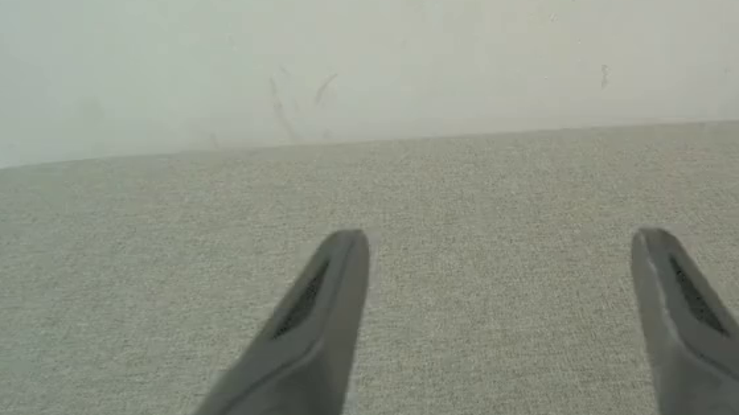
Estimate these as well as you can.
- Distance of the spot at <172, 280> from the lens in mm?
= 315
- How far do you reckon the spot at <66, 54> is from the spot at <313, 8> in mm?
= 189
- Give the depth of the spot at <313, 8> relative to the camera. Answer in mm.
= 508
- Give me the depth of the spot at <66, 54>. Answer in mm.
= 546
